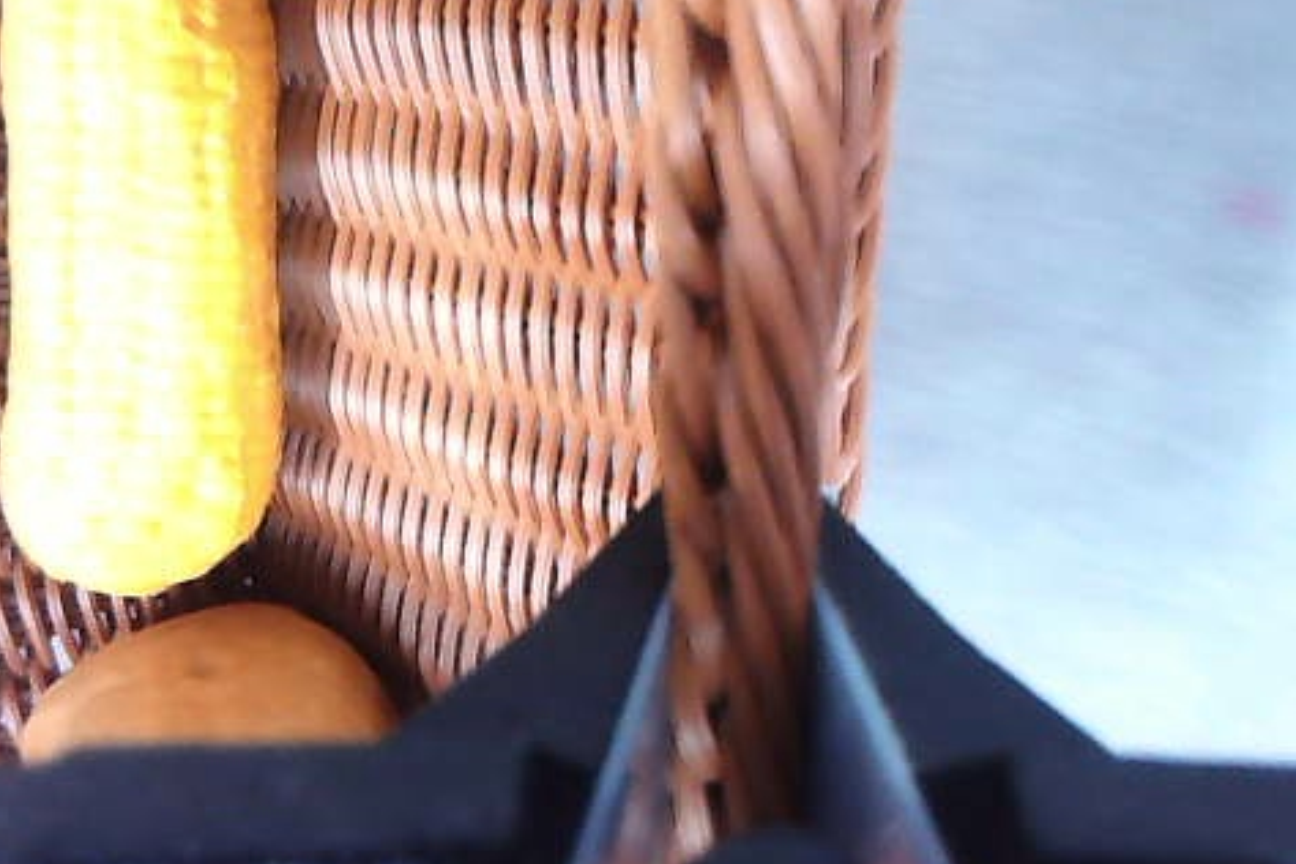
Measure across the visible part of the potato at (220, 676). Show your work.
True size ≈ 5.3 cm
Edges: (52, 687), (369, 668)
Apparent size = √((369 − 52)² + (687 − 668)²) = 318 px
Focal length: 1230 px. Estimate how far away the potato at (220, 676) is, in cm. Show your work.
Depth = focal length × true size / apparent size = 1230 × 5.3 / 318 = 20.5 cm
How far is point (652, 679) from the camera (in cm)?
8.9
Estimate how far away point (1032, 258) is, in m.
0.298
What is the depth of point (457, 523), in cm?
20.6
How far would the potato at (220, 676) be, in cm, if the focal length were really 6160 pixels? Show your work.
Depth = focal length × true size / apparent size = 6160 × 5.3 / 318 = 102.7 cm
